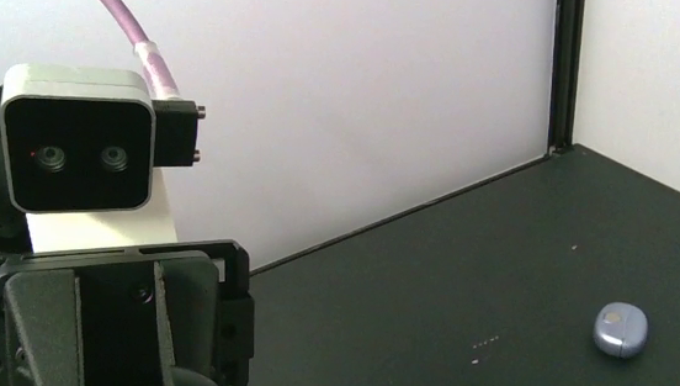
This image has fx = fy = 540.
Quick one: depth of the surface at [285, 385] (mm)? ~555 millimetres
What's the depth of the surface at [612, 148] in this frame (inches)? ~32.8 inches
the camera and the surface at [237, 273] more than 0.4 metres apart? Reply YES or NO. NO
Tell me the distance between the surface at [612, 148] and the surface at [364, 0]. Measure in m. ~0.453 metres
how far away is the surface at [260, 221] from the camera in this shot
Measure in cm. ~75.6 centimetres
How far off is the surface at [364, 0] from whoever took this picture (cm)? ~69.6 centimetres
